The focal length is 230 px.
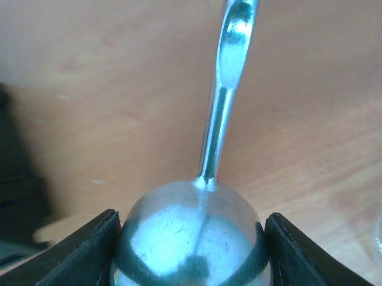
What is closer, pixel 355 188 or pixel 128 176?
pixel 355 188

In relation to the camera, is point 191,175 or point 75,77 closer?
point 191,175

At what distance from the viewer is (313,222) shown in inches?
6.62

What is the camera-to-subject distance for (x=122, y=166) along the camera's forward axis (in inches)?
7.97

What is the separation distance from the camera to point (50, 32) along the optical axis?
0.217 meters

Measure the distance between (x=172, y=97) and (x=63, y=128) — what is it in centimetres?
10.8

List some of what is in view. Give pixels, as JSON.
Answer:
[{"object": "polished metal scoop", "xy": [223, 120]}]

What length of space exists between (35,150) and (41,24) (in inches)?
4.74

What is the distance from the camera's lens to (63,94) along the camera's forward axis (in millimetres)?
215

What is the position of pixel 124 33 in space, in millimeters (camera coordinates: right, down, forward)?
(-57, -95, 200)

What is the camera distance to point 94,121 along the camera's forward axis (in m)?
0.208

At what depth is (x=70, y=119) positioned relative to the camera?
0.214 m

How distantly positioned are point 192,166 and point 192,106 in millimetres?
49

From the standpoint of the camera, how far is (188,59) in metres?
0.188

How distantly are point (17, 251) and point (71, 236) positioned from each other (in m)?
0.157

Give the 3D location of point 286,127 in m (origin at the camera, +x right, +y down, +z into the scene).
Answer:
(0.070, -0.011, 0.172)

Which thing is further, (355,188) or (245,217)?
(355,188)

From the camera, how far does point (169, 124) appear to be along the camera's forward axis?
0.192 meters
